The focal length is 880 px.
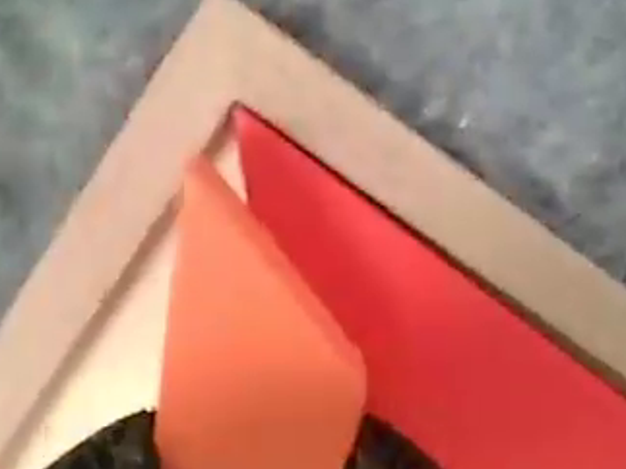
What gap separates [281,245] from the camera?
0.117 m

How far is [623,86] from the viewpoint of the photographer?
4.86 inches

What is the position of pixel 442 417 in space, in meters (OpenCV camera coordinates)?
(0.019, 0.026, 0.126)

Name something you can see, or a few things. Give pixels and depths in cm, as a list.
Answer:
- tray [37,334]: 12.2 cm

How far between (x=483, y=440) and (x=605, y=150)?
0.145ft

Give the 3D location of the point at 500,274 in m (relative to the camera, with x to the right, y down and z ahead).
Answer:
(0.025, 0.005, 0.121)

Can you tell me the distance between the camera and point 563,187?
0.127 meters

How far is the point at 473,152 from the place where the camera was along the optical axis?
12.4 centimetres

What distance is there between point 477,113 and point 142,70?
4.6cm

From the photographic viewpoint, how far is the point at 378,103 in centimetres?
12.1

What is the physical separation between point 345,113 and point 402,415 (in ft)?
0.144

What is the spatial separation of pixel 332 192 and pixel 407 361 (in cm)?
2.7

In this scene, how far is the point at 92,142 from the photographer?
12.1cm

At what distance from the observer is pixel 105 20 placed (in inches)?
4.61

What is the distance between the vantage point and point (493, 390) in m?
0.125
